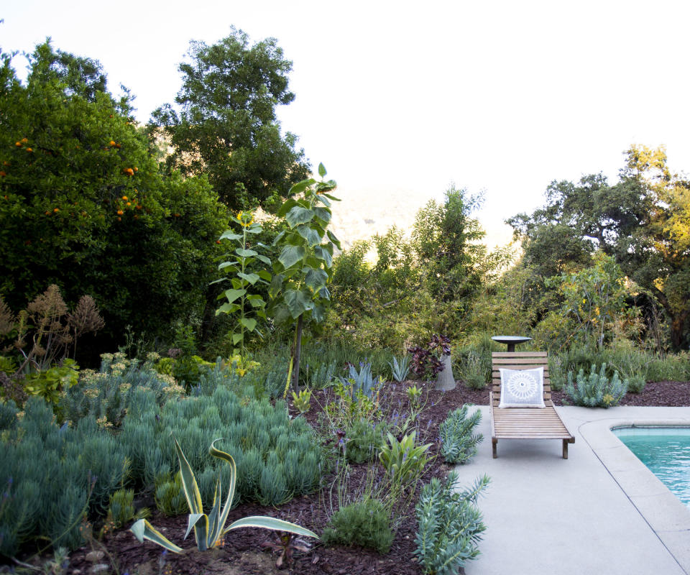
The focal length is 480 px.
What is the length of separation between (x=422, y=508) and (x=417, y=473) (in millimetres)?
526

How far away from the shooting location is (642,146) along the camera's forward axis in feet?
58.7

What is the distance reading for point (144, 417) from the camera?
116 inches

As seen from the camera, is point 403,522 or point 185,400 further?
point 185,400

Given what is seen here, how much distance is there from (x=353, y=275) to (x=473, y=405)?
4.36m

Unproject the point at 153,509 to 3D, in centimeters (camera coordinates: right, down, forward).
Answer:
(-98, 114, 247)

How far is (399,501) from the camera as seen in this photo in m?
2.91

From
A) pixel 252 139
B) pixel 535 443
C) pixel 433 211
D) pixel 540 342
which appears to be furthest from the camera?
pixel 252 139

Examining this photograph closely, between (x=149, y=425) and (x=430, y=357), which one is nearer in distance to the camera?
(x=149, y=425)

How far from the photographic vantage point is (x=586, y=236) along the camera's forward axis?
18672mm

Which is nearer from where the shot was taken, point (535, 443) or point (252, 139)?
point (535, 443)

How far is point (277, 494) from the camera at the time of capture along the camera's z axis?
263 centimetres

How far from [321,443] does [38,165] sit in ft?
13.5

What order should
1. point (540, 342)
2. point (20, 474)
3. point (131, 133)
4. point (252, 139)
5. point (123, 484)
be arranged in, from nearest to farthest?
point (20, 474) < point (123, 484) < point (131, 133) < point (540, 342) < point (252, 139)

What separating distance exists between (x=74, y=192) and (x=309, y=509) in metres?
4.10

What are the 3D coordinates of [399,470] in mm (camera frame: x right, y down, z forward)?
(332, 1118, 2936)

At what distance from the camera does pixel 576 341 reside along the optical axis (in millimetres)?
8102

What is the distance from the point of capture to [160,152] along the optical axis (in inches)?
598

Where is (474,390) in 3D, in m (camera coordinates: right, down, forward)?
(1.75, 1.40, 6.52)

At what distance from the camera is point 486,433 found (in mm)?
4707

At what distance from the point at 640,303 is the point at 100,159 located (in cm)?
1914

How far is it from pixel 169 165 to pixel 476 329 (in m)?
11.3

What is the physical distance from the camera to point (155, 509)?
2469mm
